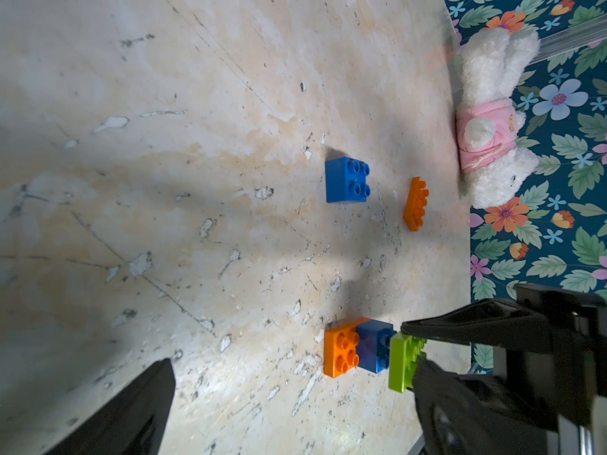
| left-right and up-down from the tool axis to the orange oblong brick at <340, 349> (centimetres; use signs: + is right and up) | (3.3, -7.7) |
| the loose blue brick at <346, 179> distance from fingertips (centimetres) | 13.6 |
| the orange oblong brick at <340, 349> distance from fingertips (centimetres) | 11.1 |
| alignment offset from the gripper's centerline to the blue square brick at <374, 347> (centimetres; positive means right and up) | (6.0, -8.0) |
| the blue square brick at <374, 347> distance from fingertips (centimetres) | 12.6 |
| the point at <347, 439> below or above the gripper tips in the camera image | below |
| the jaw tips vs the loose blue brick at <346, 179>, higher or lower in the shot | lower |
